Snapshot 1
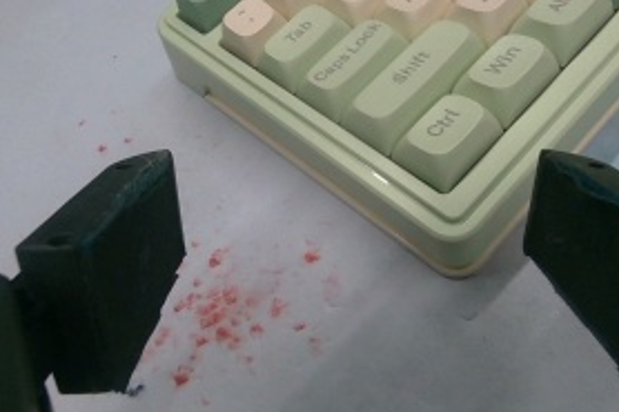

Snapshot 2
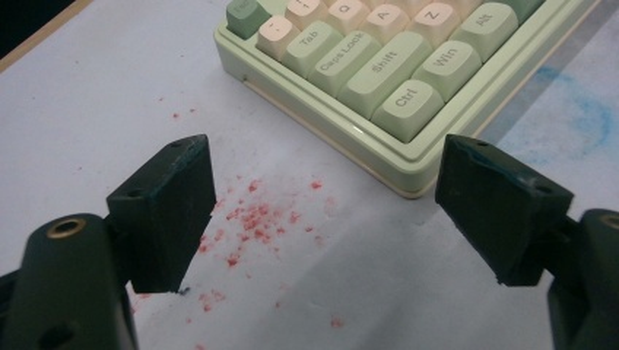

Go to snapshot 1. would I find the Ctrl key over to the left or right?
right
